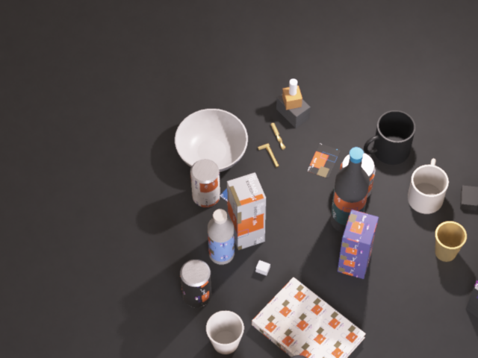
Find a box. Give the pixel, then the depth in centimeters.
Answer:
(357,244), 263.1 centimeters

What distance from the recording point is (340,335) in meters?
2.670

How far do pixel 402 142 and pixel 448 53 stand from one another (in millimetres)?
378

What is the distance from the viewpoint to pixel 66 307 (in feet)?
8.967

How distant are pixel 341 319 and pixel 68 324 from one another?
24.24 inches

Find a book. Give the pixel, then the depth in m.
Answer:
(307,324), 2.683 m

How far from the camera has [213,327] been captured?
8.727 ft

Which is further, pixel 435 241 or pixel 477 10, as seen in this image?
pixel 477 10

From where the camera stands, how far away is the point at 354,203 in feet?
8.860

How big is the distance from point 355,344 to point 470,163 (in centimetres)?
56.8

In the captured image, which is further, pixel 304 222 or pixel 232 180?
pixel 304 222

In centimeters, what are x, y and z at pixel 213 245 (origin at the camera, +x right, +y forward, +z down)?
(-5.8, 271.6, 15.1)

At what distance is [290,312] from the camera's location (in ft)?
8.852

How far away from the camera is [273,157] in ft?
9.585

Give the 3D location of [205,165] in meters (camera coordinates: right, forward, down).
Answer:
(-0.079, 2.779, -0.032)

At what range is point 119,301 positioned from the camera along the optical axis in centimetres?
274.0

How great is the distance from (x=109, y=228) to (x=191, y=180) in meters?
0.231

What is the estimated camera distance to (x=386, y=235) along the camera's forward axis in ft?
9.257
